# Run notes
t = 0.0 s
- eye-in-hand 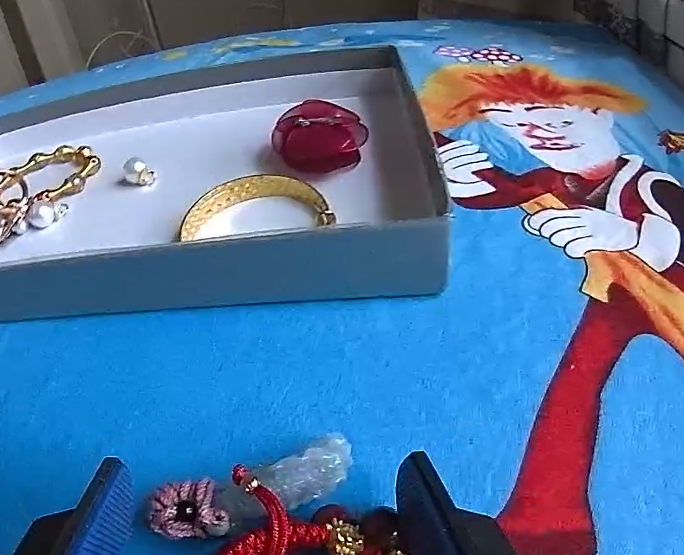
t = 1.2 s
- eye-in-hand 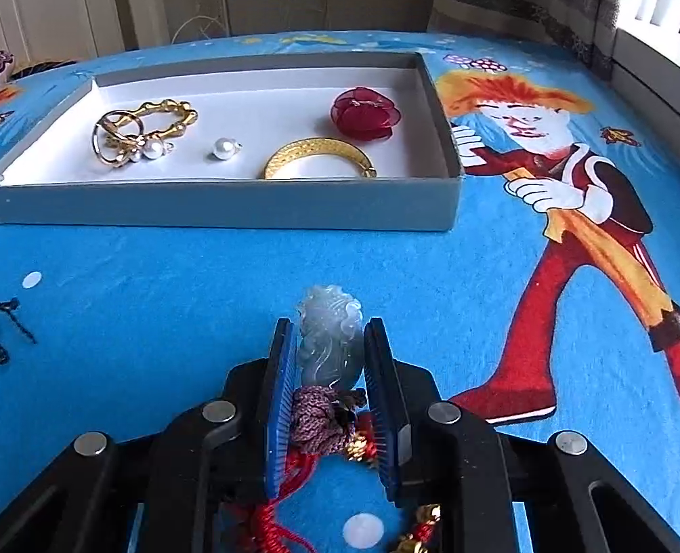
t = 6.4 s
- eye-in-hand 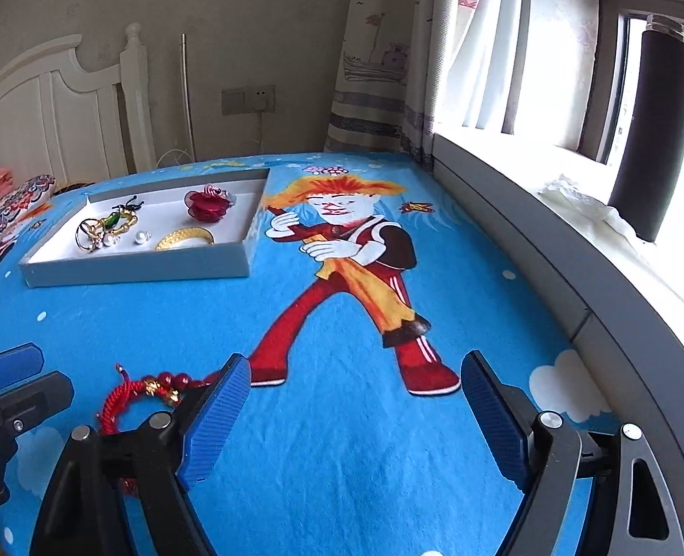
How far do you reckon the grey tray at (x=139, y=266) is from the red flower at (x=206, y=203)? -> 0.095 metres
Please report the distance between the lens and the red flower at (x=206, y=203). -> 0.279 metres
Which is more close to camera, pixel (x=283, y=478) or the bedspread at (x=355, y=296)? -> pixel (x=283, y=478)
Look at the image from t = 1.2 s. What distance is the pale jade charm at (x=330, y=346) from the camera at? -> 0.119 metres
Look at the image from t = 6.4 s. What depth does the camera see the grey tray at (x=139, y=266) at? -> 0.217 metres
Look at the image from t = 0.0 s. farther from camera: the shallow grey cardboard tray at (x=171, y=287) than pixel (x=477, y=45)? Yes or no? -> no
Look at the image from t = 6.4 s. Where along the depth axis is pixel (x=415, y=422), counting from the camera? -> 0.147 metres
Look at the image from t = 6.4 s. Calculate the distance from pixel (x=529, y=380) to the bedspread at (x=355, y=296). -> 0.135 metres
